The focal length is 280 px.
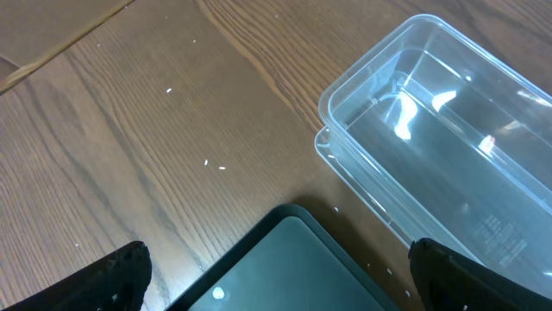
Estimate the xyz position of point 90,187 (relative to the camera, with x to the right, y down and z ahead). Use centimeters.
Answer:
(-23.1, 3.8, 34.3)

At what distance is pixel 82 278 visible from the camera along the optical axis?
2.78 inches

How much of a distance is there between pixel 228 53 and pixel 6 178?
1.085 ft

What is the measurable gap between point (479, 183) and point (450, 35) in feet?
0.523

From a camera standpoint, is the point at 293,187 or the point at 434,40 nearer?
the point at 434,40

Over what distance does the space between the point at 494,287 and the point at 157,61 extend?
418mm

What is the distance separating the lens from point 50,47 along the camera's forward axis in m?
0.411

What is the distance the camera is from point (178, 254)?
30.9 cm

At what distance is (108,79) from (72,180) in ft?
0.466

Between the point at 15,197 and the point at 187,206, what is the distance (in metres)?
0.230

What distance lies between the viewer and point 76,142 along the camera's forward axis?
0.363 meters

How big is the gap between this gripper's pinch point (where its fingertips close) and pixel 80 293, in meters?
0.055

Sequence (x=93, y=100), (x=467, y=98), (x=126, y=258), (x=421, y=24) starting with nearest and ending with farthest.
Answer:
1. (x=126, y=258)
2. (x=421, y=24)
3. (x=467, y=98)
4. (x=93, y=100)

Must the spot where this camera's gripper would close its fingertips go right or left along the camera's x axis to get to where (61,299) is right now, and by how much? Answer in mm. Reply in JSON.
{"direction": "left", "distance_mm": 49}

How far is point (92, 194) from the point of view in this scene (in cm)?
34.0

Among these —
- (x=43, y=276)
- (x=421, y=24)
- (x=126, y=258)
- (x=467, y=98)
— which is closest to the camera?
(x=126, y=258)

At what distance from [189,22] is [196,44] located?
0.041 meters

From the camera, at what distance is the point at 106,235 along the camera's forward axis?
324 millimetres

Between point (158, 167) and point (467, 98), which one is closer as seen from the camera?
point (467, 98)

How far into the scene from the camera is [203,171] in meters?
0.332

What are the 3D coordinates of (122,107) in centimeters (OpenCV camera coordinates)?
(-20.6, -6.4, 36.9)

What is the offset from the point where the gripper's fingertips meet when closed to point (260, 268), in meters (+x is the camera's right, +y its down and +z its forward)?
(-0.017, 0.084, 0.198)

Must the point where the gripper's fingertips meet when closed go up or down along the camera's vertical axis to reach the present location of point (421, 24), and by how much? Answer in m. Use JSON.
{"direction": "up", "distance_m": 0.146}

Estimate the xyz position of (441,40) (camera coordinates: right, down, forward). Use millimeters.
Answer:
(142, -101, 242)

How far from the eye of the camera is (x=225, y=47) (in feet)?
1.238

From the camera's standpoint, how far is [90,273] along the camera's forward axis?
73 mm

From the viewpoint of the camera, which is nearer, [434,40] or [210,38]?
[434,40]
